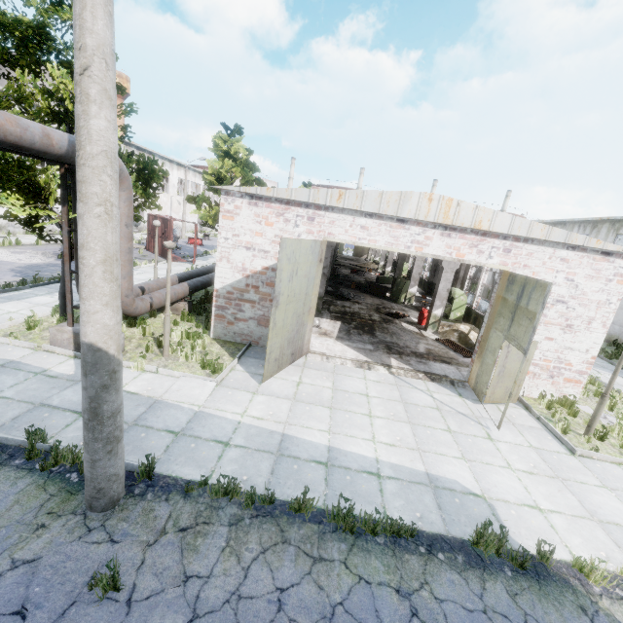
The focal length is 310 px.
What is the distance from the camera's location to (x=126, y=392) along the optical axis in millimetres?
7211

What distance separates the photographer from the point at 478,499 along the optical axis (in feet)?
18.9

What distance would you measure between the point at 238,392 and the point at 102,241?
5298 mm

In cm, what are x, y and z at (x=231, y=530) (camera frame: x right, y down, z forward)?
(-116, 315, 449)

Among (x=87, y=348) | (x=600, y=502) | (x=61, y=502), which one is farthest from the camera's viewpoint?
(x=600, y=502)

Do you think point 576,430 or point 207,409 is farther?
point 576,430

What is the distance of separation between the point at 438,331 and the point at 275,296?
11358mm

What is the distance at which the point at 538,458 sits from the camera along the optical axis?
23.8ft

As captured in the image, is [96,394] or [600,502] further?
[600,502]

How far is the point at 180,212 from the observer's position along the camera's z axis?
47969mm

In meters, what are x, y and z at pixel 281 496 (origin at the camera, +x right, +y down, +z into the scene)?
(-0.49, 3.07, 5.16)

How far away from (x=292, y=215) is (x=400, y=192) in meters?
3.29

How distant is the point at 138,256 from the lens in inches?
942

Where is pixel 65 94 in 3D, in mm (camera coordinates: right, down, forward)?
(-6014, -5299, 7621)

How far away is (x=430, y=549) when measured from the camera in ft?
15.4

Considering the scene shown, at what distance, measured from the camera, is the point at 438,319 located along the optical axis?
614 inches

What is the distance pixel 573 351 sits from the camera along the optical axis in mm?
9938

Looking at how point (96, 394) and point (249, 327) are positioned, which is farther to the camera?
point (249, 327)

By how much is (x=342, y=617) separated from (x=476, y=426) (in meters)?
6.00

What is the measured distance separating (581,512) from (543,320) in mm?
5701

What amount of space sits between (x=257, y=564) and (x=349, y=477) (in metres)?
2.23

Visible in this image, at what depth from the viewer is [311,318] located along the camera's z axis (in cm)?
1024

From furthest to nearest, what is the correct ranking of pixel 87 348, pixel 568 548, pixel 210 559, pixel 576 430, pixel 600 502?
1. pixel 576 430
2. pixel 600 502
3. pixel 568 548
4. pixel 210 559
5. pixel 87 348
